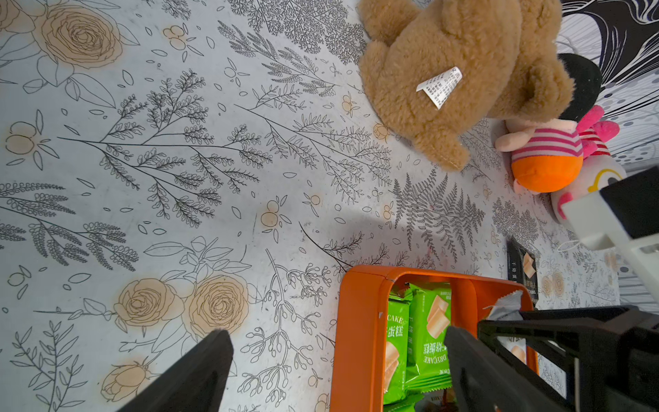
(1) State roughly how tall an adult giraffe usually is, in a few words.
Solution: About 4 to 6 metres
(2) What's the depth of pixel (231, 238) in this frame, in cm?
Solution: 16.8
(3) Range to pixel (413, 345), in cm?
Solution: 18.8
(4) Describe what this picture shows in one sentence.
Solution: A robot's gripper is above a surface covered in flower-patterned fabric, with an orange container holding green packets and some plush toys nearby.
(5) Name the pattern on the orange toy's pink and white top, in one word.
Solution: Stripes
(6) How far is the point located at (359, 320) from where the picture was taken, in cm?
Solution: 16.7
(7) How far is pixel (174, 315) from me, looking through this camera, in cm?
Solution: 14.7
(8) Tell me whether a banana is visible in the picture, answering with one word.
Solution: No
